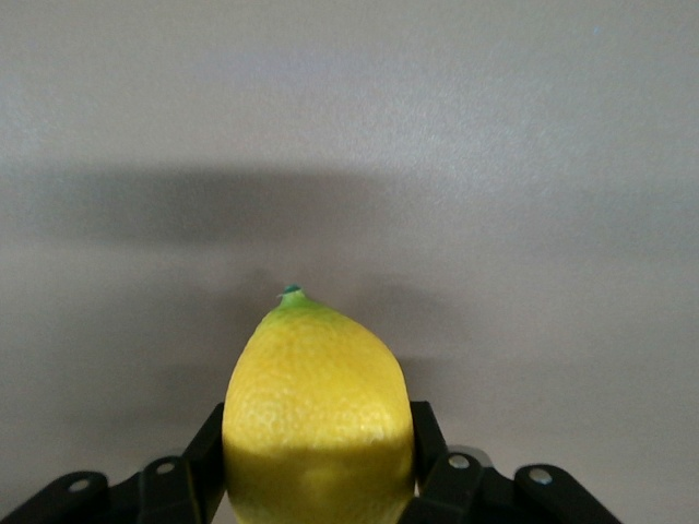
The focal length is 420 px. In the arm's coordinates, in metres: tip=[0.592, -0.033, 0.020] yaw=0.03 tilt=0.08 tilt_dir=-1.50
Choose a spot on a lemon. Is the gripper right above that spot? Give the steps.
Lemon: pixel (317, 415)
Spot straight below the gripper: (324, 417)
Offset right in the picture ≈ 0.001 m
Offset up in the picture ≈ 0.026 m
Picture right, in the arm's axes = (cos(yaw), sin(yaw)) = (cos(0.03), sin(0.03)) = (1.000, 0.030)
Picture up, in the arm's axes = (-sin(yaw), cos(yaw)) = (-0.030, 1.000)
Move = offset right × picture right + offset up × picture up = 0.001 × (1.000, 0.030) + 0.026 × (-0.030, 1.000) = (0.000, 0.026) m
Goal = tip + move = (0.592, -0.033) + (0.000, 0.026) = (0.592, -0.007) m
Distance to move = √(0.000² + 0.026²) = 0.026 m
Lined up (within 0.02 m)? 0.026 ≥ 0.02, so no
